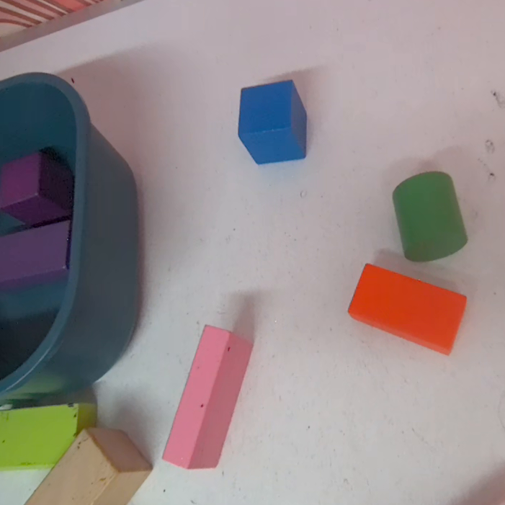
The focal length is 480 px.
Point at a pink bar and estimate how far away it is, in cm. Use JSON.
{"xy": [225, 351], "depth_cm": 23.1}
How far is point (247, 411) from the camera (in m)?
0.248
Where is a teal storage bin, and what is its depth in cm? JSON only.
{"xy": [57, 330], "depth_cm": 21.2}
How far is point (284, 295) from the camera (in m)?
0.261
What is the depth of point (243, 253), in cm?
27.5
